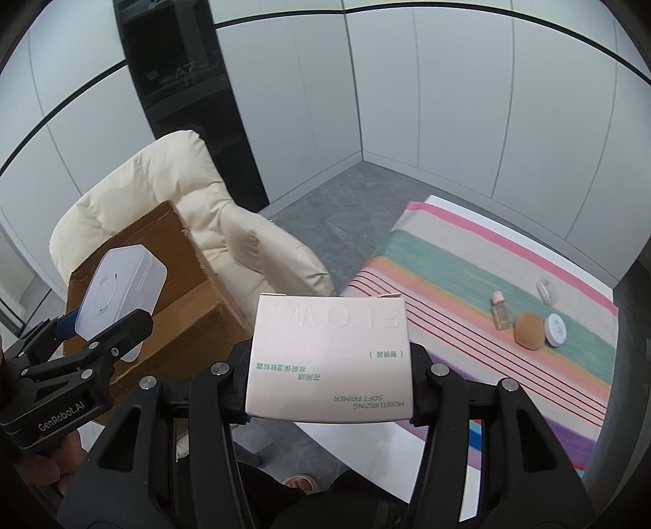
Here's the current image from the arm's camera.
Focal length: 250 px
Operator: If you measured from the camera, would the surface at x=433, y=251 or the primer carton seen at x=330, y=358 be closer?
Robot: primer carton seen at x=330, y=358
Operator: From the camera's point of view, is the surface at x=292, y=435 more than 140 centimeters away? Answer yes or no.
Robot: no
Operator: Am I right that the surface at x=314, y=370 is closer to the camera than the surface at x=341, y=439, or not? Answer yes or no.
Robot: yes
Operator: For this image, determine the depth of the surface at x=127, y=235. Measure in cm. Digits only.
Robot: 36.3
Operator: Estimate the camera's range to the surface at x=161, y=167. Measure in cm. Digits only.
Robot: 48.8
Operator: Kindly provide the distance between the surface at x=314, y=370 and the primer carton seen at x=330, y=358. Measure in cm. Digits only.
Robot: 0.7
